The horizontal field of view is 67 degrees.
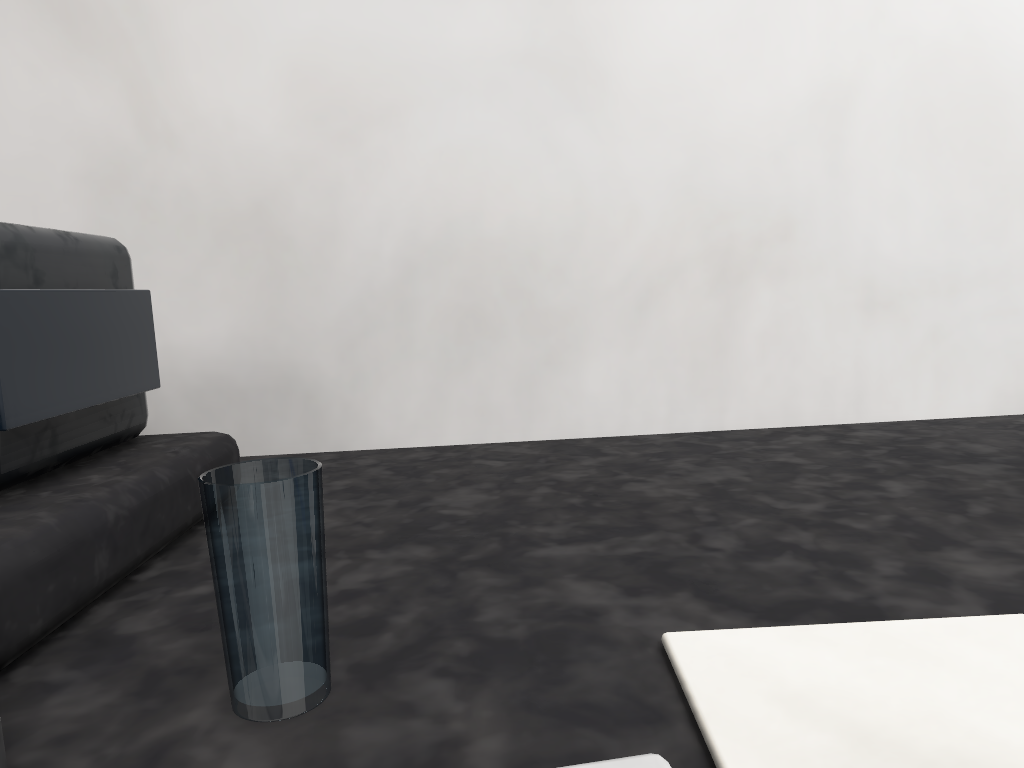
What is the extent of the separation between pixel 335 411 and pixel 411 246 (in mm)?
279

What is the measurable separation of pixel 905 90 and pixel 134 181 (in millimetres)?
1153

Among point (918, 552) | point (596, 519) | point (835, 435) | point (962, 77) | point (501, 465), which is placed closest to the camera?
point (918, 552)

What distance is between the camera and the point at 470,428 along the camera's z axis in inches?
47.65

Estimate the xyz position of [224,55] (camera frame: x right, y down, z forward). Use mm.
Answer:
(-421, -481, 1142)

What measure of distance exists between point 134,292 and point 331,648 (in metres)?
0.439

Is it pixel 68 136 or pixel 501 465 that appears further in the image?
pixel 68 136

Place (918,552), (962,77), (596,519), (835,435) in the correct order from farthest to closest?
(962,77), (835,435), (596,519), (918,552)

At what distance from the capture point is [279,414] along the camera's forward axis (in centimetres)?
120.6

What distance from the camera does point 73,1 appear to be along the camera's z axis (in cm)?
113.2

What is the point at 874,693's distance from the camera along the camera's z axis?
394mm

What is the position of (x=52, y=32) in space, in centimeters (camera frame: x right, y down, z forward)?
(-67.0, -51.2, 113.7)

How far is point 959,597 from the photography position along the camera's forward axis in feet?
1.710

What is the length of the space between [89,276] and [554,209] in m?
0.652

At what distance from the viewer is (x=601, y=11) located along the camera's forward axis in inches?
44.82

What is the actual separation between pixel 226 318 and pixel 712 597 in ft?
2.947

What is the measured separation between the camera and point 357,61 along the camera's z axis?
3.755 ft

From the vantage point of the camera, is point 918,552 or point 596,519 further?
point 596,519

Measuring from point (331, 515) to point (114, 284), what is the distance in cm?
32.2

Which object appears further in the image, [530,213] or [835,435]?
[530,213]

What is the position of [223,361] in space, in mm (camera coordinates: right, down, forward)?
(-442, -34, 1195)

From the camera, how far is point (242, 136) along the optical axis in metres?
1.156

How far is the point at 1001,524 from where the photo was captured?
0.663 meters
